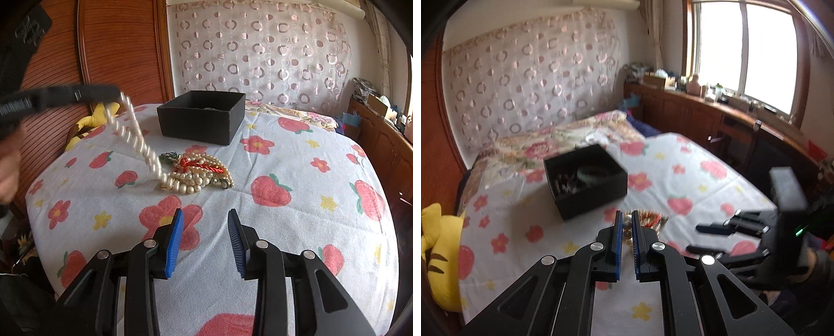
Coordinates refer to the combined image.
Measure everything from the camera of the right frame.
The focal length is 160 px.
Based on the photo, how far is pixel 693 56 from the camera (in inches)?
56.99

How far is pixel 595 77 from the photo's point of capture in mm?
1760

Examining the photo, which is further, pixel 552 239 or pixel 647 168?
pixel 647 168

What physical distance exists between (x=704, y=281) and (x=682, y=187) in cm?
27.8

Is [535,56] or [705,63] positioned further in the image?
[705,63]

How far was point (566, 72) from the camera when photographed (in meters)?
1.54

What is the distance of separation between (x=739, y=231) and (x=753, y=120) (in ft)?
4.42

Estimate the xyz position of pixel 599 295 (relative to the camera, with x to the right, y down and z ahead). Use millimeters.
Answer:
(-36, 152, 158)

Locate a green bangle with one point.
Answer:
(593, 174)

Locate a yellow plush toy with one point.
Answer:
[439, 248]

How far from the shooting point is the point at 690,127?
141.0cm

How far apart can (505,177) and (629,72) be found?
6.572 feet

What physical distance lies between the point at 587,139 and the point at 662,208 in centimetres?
90.4

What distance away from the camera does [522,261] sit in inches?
7.05

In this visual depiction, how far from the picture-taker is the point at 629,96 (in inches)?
79.40

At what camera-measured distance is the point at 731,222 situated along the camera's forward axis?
184 mm

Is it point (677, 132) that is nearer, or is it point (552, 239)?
point (552, 239)

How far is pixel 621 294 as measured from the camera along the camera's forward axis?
0.530 feet

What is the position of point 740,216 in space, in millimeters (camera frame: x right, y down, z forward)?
(167, 60, 185)
